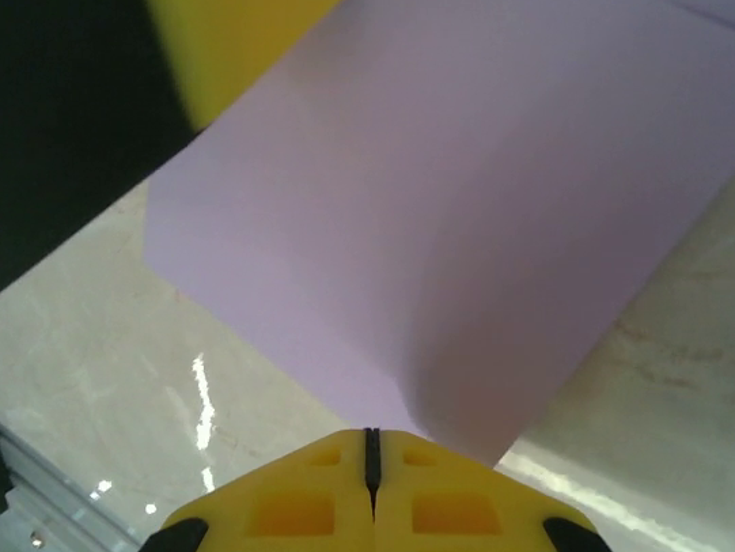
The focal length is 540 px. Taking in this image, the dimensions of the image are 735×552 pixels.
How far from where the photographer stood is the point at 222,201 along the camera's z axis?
114mm

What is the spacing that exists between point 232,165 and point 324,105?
1.07 inches

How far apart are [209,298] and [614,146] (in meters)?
0.096

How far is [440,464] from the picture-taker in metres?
0.077

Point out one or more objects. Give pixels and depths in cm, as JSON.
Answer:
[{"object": "paper", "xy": [481, 203], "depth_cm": 8.4}]

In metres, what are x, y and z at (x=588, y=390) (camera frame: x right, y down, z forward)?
(0.036, 0.019, 0.088)

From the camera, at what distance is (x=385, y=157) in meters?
0.089

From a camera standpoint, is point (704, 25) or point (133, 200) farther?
point (133, 200)

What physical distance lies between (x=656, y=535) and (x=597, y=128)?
0.070 metres

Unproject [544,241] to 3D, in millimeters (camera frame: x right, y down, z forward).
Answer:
(27, -5, 81)

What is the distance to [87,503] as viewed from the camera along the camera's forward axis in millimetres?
242

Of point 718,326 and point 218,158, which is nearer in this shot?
point 718,326

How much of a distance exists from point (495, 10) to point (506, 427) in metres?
0.071

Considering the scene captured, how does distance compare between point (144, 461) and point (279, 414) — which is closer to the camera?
point (279, 414)

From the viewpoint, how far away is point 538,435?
0.317 feet

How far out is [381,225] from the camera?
95mm

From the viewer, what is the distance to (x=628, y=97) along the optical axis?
67 millimetres

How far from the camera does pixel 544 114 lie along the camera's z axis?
0.073 m
